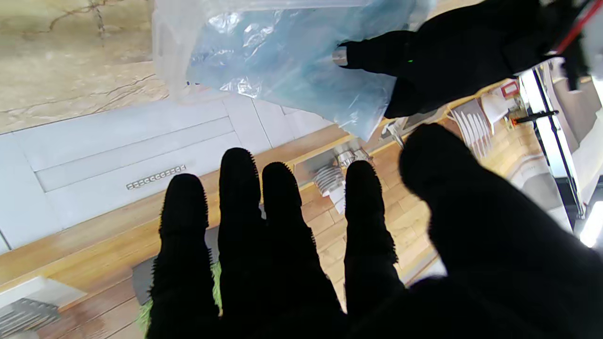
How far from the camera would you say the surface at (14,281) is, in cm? around 28.6cm
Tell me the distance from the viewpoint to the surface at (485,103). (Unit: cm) around 76.5cm
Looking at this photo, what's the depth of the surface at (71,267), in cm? around 31.2cm
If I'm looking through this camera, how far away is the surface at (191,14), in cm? around 12.7cm
